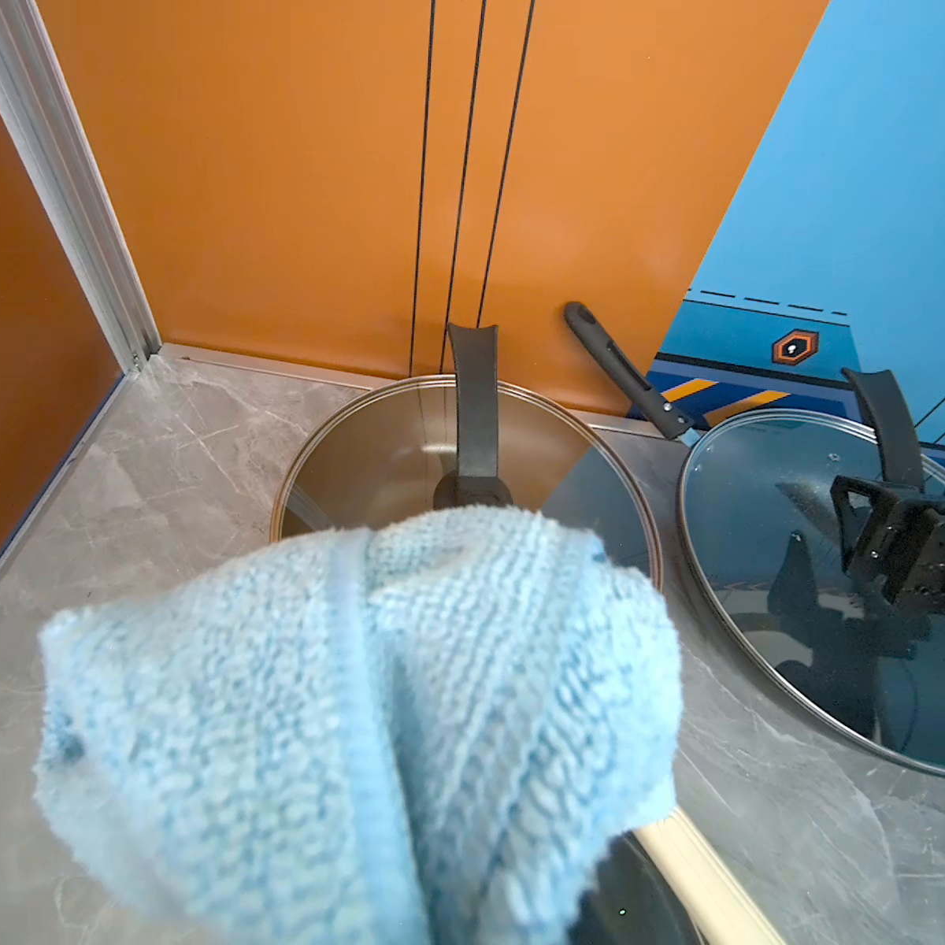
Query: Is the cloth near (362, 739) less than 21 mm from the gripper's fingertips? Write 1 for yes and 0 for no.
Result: 0
